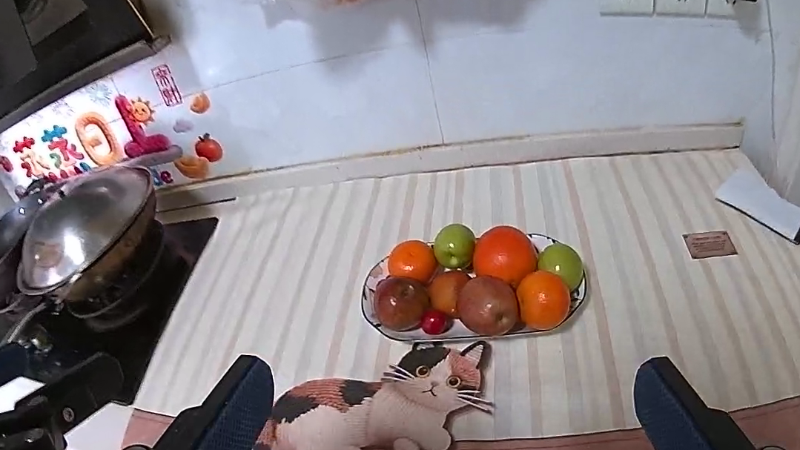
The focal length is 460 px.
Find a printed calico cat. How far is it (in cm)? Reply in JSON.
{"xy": [380, 407], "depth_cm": 48.1}
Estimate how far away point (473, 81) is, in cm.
69.2
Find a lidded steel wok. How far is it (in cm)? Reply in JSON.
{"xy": [84, 233], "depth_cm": 53.3}
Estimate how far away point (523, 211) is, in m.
0.69
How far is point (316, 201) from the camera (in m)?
0.79
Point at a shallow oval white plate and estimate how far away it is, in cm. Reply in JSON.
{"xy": [575, 305], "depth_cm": 51.6}
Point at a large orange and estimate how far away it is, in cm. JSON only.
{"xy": [505, 254], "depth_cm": 52.2}
